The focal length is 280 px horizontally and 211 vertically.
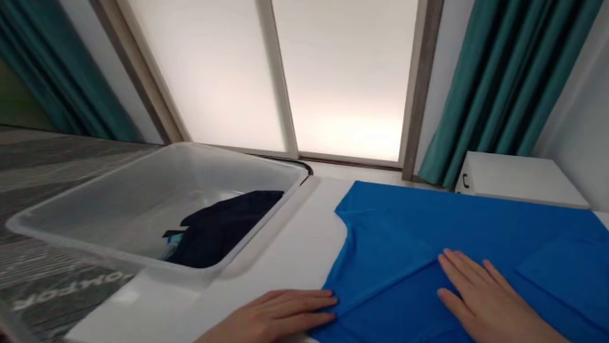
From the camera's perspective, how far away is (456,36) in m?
0.95

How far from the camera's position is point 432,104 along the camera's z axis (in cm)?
124.4

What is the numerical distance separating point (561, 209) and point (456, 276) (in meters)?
0.35

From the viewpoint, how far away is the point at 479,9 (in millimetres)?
811

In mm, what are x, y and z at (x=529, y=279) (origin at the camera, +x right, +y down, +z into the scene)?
(321, 212, 358)

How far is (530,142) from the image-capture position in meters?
1.10

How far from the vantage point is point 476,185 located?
1.04 m

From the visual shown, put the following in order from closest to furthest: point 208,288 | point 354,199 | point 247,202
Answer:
1. point 208,288
2. point 354,199
3. point 247,202

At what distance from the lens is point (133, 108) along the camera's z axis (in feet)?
7.46

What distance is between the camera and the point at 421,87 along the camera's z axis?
123.9cm

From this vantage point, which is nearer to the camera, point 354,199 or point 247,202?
point 354,199

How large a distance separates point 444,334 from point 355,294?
0.12m

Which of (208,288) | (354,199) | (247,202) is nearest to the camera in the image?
(208,288)

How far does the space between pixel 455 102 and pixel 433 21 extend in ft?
1.54

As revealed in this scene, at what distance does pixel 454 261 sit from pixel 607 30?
1331 millimetres

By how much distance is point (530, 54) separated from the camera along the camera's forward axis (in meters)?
0.83

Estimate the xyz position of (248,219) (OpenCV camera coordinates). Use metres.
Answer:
(-0.102, 0.125, 0.648)

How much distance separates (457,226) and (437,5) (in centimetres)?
116.5

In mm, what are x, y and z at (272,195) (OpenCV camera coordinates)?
(-62, 70, 687)

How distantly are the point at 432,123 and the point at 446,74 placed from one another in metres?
0.34

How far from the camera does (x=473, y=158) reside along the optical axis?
3.889ft
